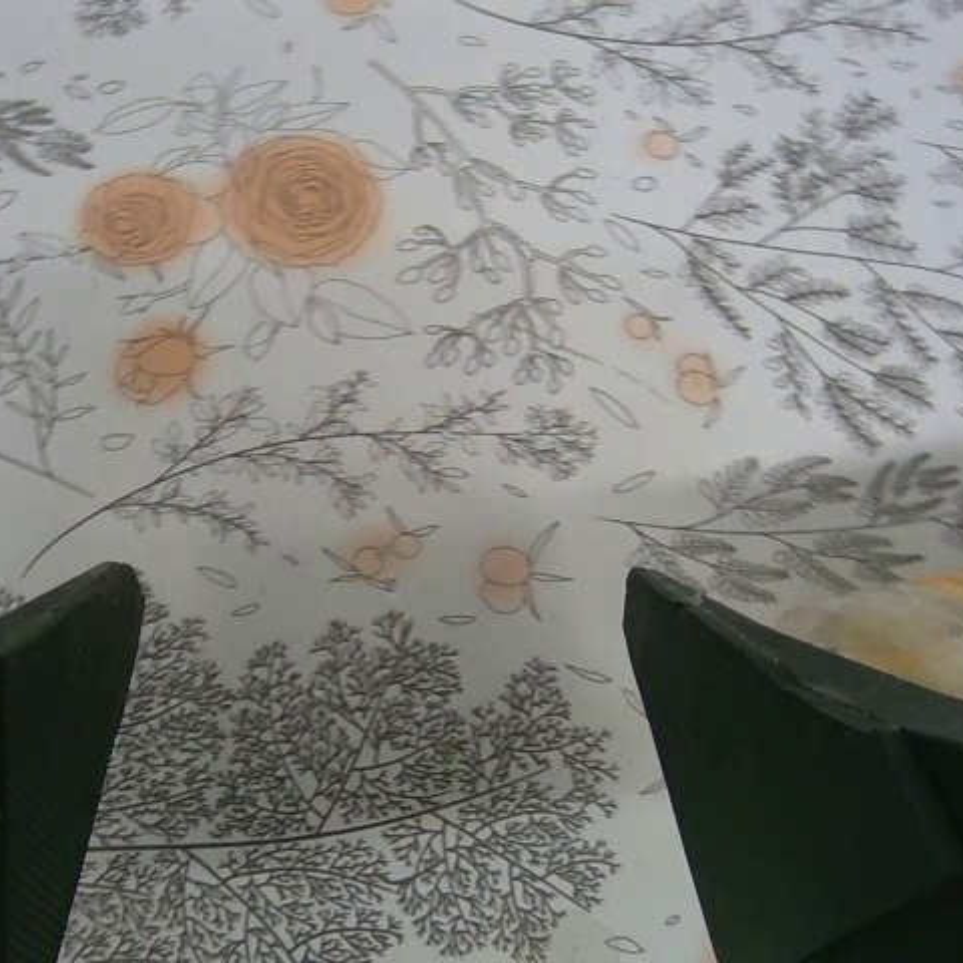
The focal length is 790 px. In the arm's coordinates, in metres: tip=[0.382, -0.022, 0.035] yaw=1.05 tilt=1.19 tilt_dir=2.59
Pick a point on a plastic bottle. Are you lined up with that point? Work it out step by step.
Plastic bottle: pixel (943, 632)
Going straight down, the gripper lands at: (370, 603)
Error right in the picture ≈ 0.089 m
Error up in the picture ≈ -0.011 m
Picture right, in the arm's axes = (cos(yaw), sin(yaw)) = (cos(1.05), sin(1.05)) = (0.498, 0.867)
Picture up, in the arm's axes = (-sin(yaw), cos(yaw)) = (-0.867, 0.498)
Move = error right * picture right + error up * picture up = 0.089 * (0.498, 0.867) + (-0.011) * (-0.867, 0.498) = (0.054, 0.072) m
New position = tip + move = (0.382, -0.022) + (0.054, 0.072) = (0.436, 0.050) m
Length of the move = sqrt(0.054^2 + 0.072^2) = 0.090 m
Lined up (within 0.02 m)? 0.090 >= 0.02, so no
